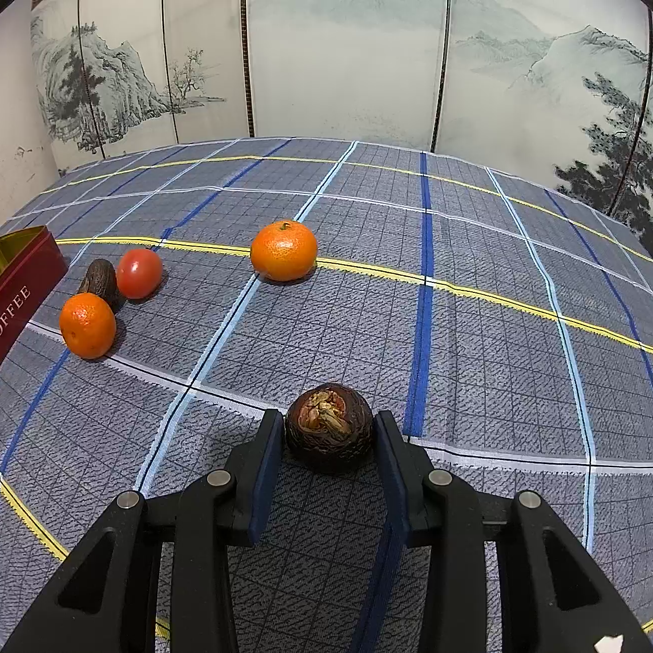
1. Treated as a south-up map, would the tomato near x=138, y=273 lie to the north of the dark brown fruit near x=329, y=427?
1: yes
2: no
2
2. Which one, the dark brown fruit near x=329, y=427 or the tomato near x=138, y=273, is not the rightmost of the two?
1: the tomato
2: the dark brown fruit
1
3. If a person looks straight into the lens, is the dark brown fruit near x=329, y=427 on their right side relative to the tomato near x=138, y=273?
1: yes
2: no
2
